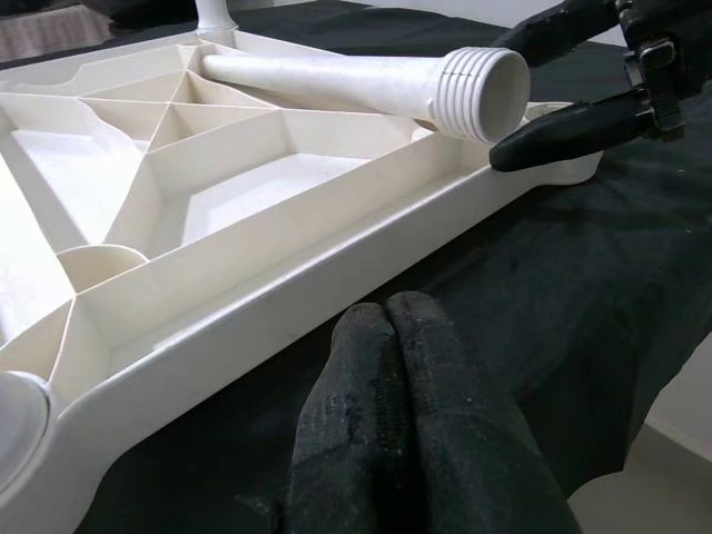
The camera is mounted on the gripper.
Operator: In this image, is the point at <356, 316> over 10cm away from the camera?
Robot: No
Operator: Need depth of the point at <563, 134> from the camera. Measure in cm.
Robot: 20.5
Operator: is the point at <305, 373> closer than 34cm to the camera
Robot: Yes
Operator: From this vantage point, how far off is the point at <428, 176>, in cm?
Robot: 23.6
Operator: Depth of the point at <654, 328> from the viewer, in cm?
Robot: 19.4
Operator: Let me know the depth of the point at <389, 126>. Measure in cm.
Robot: 24.5
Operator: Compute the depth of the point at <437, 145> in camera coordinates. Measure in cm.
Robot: 22.9
